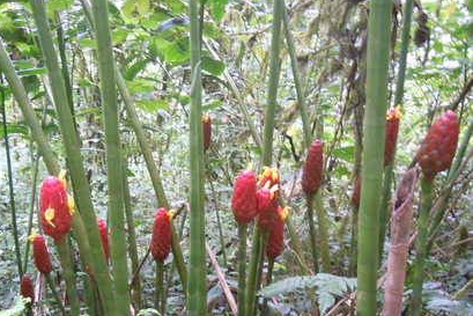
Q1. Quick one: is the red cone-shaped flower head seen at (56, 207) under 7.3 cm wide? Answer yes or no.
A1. Yes

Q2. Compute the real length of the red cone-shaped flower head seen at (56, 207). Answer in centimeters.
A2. 10 cm

